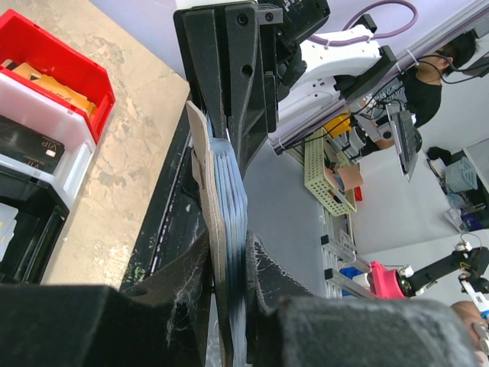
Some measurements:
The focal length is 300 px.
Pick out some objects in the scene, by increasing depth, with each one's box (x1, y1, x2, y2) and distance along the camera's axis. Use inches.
1. black plastic bin: [0, 166, 69, 284], 15.1 in
2. white plastic bin: [0, 73, 96, 209], 15.5 in
3. black box: [0, 115, 65, 174], 15.9 in
4. red plastic bin: [0, 9, 115, 144], 17.4 in
5. light green plastic basket: [304, 129, 357, 216], 38.1 in
6. white plastic basket: [445, 157, 478, 193], 105.3 in

